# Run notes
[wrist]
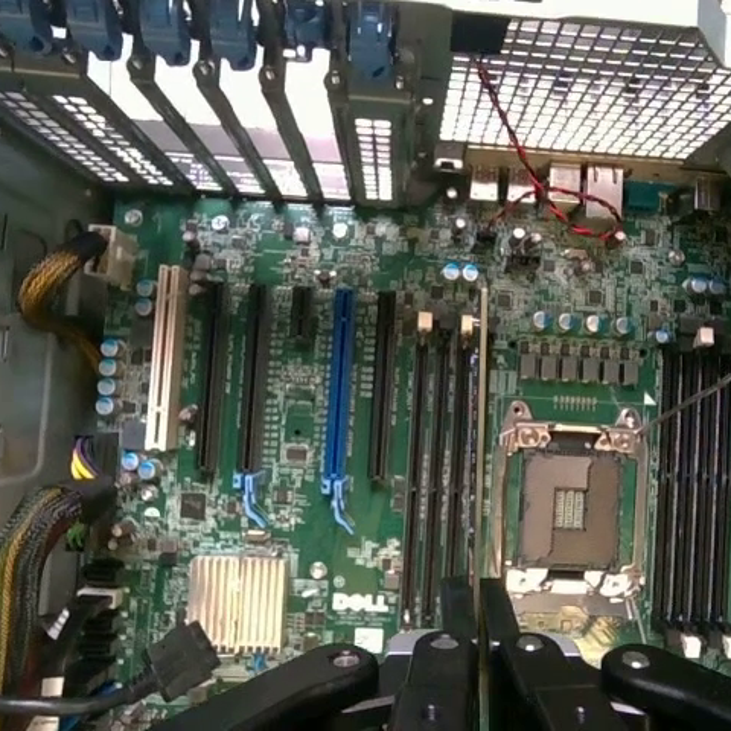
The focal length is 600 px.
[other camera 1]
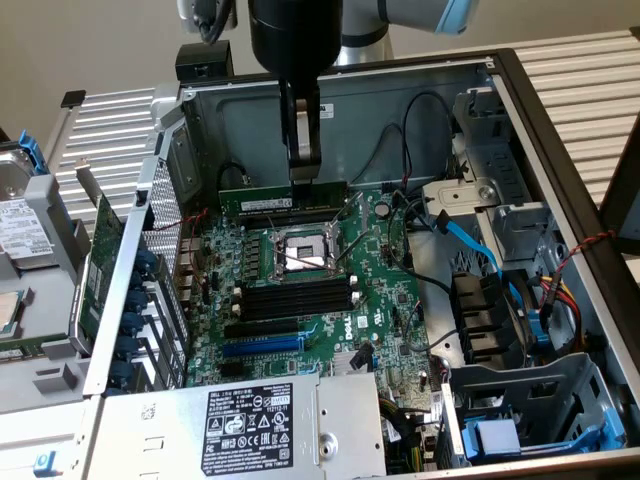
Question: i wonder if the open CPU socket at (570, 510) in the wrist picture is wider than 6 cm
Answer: Yes.

